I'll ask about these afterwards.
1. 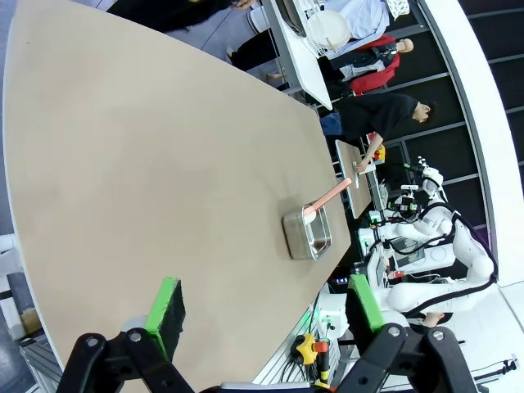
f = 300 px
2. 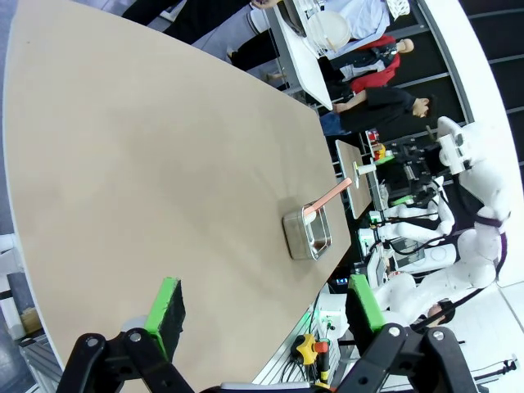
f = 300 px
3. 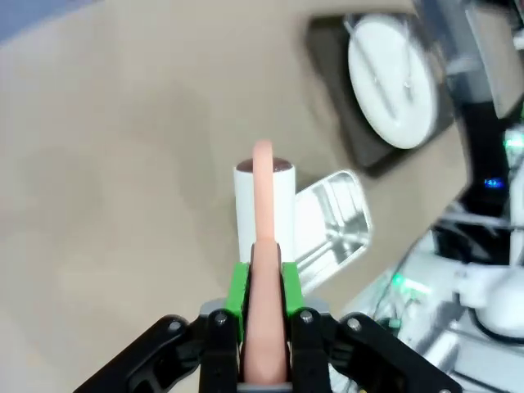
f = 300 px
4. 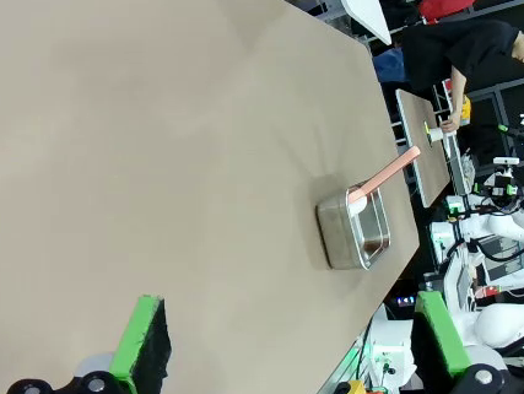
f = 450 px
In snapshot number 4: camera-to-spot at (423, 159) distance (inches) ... 86.1
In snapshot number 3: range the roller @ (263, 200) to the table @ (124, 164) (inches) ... 8.8
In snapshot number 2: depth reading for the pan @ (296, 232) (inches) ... 25.0
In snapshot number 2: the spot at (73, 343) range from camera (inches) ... 8.3
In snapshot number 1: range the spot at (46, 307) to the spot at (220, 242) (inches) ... 11.1
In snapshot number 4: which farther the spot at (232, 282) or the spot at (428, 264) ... spot at (428, 264)
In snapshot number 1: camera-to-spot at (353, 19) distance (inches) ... 80.6
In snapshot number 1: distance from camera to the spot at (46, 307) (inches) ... 7.9
